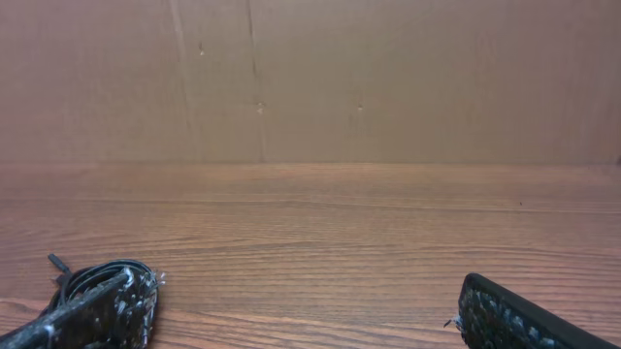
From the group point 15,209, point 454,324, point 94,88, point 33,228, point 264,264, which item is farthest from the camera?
point 94,88

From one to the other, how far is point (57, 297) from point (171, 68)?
44.2 centimetres

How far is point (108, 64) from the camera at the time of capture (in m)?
0.613

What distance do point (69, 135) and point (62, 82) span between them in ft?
0.378

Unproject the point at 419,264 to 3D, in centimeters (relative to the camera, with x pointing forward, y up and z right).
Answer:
(36.4, -10.6, 13.0)

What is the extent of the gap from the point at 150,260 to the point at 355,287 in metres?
0.254

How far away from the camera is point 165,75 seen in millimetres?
609

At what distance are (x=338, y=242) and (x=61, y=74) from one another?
2.143ft

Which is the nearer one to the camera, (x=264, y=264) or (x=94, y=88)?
(x=264, y=264)

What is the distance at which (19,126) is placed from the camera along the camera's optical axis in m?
0.695

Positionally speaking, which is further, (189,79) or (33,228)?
(189,79)

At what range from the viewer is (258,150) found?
0.651 meters

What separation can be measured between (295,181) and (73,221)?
0.358 metres

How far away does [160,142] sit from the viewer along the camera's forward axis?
26.34 inches

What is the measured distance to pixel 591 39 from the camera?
19.80 inches

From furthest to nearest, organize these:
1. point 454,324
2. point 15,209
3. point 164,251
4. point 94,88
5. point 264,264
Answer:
point 94,88 → point 15,209 → point 164,251 → point 264,264 → point 454,324

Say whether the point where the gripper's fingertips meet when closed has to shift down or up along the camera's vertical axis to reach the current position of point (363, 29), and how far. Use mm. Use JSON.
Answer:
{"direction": "up", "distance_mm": 281}

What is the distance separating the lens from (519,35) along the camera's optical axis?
512mm

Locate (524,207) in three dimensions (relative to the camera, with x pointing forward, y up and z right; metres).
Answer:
(0.457, -0.051, 0.317)

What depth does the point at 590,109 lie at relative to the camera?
0.544 meters

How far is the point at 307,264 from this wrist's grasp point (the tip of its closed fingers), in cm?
28.9

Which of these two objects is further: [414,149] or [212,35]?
[414,149]

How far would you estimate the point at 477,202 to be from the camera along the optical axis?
48.0 centimetres

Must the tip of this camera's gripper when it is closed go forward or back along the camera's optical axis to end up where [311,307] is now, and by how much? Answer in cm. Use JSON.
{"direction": "forward", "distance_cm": 22.1}

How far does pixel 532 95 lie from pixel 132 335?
2.176 ft

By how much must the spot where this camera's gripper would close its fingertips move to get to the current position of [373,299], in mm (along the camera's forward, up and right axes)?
(227, -94, 67)

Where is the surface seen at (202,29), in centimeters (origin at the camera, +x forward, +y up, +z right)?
(56.7, 26.0, -19.1)
